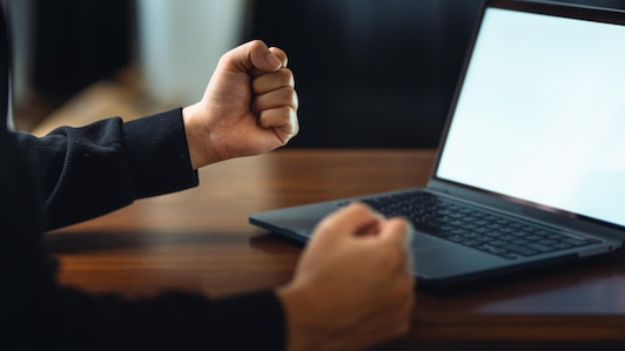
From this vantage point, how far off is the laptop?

151 cm from the camera.

